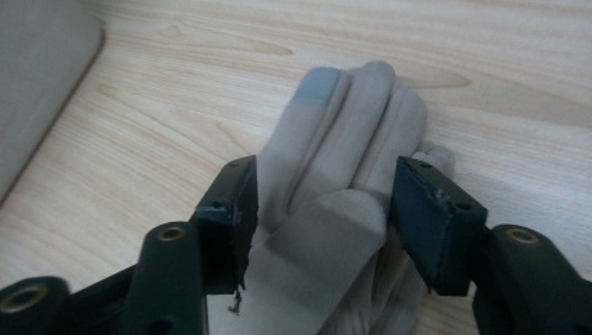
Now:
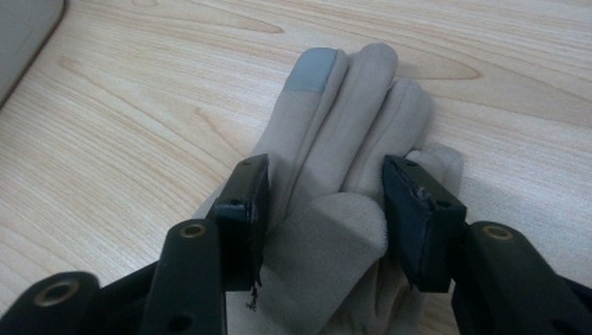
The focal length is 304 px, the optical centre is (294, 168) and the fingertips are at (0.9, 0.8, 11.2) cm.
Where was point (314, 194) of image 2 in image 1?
[322, 192]
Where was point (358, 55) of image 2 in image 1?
[359, 71]
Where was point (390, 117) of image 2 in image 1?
[390, 124]
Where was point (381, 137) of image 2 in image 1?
[384, 141]
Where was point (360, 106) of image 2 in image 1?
[363, 116]
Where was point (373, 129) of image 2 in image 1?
[376, 134]
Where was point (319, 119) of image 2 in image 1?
[324, 127]
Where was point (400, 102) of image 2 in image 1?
[398, 110]
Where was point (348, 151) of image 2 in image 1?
[354, 154]
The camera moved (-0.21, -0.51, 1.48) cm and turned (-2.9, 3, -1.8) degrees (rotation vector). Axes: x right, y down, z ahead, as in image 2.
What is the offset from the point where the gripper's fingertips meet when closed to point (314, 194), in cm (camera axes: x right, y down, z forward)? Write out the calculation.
In image 1: (322, 192)
Lens distortion: small
Without the rotation = (322, 192) rotated by (2.9, -3, 1.8) degrees = (305, 177)
Disparity in y = 177 - 194 = -17 px
Pixels from centre = 177 - 168 = 9 px
Depth = (focal length * move down - pixels from centre * move ahead) / disparity = (304 * (-0.51) - 9 * 1.48) / (-17) = (-155.04 - 13.32) / (-17) = -168.36 / (-17) = 9.9 cm
Right of the camera = (x - centre x) * depth / focal length = (314 - 294) * 9.9 / 304 = 0.7 cm
Down from the camera = (y - centre y) * depth / focal length = (194 - 168) * 9.9 / 304 = 0.8 cm
From the fingertips = (right, down, depth) - fingertips = (0.7, 0.8, 9.9) - (0.9, 0.8, 11.2) = (-0.2, 0.0, -1.3) cm
Between the fingers? yes
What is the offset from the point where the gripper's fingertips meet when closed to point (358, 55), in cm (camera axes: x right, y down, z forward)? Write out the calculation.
In image 1: (359, 71)
Lens distortion: small
Without the rotation = (359, 71) rotated by (2.9, -3, 1.8) degrees = (347, 57)
Disparity in x = 347 - 358 = -11 px
Pixels from centre = 347 - 294 = 53 px
Depth = (focal length * move right - pixels from centre * move ahead) / disparity = (304 * (-0.21) - 53 * 1.48) / (-11) = (-63.84 - 78.44) / (-11) = -142.28 / (-11) = 12.9 cm
Right of the camera = (x - centre x) * depth / focal length = (358 - 294) * 12.9 / 304 = 2.7 cm
Down from the camera = (y - centre y) * depth / focal length = (55 - 168) * 12.9 / 304 = -4.8 cm
From the fingertips = (right, down, depth) - fingertips = (2.7, -4.8, 12.9) - (0.9, 0.8, 11.2) = (1.8, -5.6, 1.7) cm
Between the fingers? no
